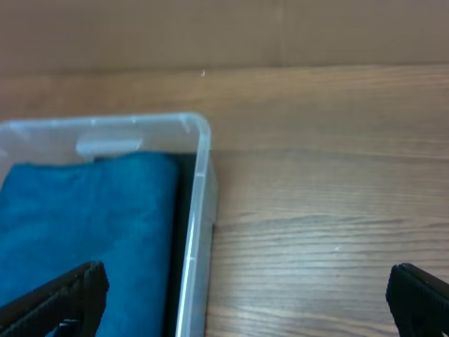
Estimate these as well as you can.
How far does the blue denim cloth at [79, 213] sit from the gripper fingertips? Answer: Approximately 279 millimeters.
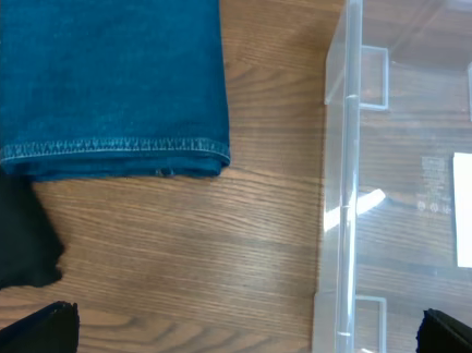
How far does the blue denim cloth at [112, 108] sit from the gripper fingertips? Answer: Approximately 275 millimeters.
